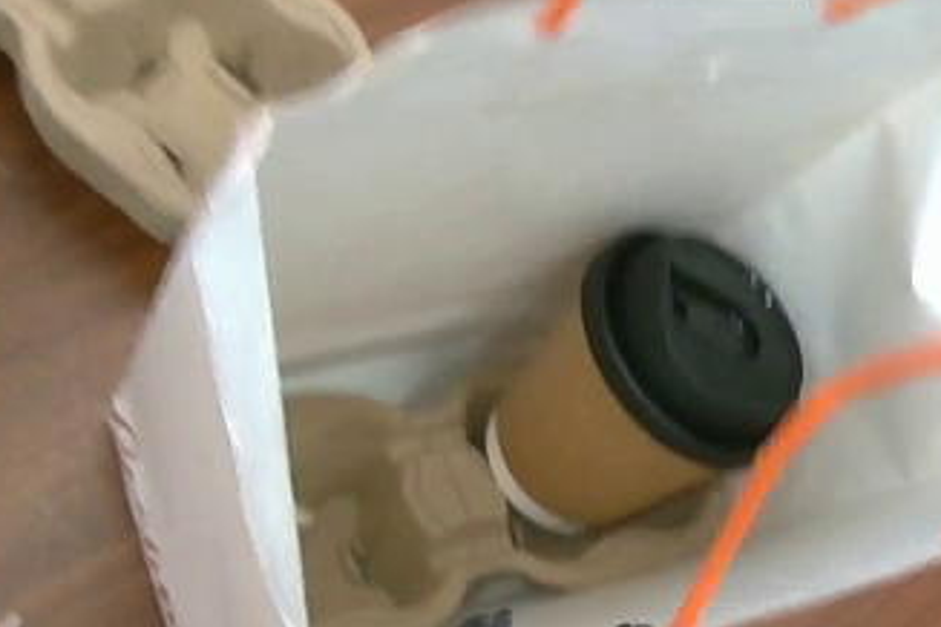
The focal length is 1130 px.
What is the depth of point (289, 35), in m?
0.412
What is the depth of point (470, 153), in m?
0.280
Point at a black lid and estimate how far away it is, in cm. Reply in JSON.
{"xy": [692, 332], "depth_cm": 36.2}
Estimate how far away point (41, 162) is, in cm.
41.8
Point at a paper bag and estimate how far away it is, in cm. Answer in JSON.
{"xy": [389, 243], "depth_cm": 32.1}
